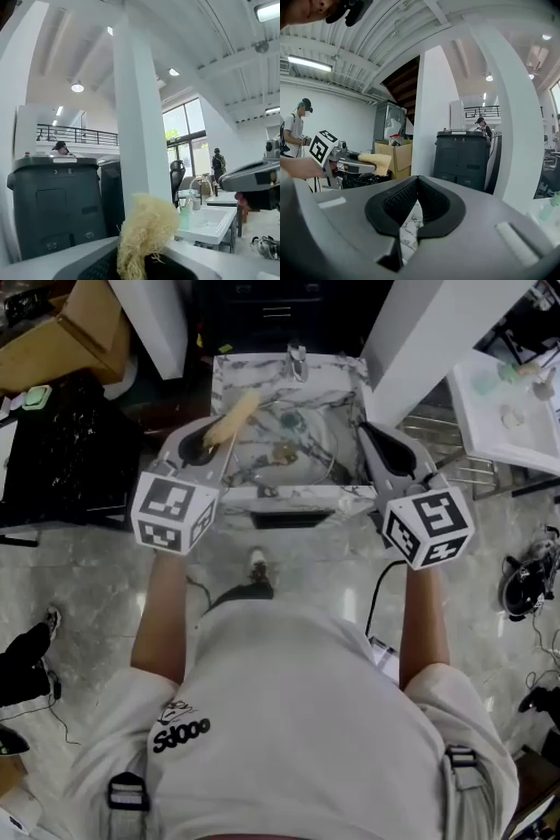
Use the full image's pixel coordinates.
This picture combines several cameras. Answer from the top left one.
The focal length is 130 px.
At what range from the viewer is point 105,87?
563.8 cm

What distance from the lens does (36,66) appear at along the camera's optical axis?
3363mm

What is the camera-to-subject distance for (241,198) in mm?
194

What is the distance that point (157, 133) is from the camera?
0.818 m

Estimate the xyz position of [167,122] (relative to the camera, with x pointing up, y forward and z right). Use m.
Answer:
(0.896, 6.849, 1.359)

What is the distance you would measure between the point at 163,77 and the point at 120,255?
5569 mm

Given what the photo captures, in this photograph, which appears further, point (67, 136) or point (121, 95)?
point (67, 136)

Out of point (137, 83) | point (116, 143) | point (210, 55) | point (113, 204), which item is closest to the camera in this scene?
point (137, 83)

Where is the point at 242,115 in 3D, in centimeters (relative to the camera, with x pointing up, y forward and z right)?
(100.3, 417.2, 351.1)

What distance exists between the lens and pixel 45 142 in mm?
4794

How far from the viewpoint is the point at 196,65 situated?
7.039ft

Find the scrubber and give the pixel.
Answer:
[142, 240]

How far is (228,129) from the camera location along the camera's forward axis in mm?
4883

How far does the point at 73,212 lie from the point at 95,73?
5.204 m

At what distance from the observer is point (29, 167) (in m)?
0.556

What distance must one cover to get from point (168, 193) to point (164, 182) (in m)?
0.083

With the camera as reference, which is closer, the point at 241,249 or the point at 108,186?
the point at 108,186

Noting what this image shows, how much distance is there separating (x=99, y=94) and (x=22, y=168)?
621.0 centimetres
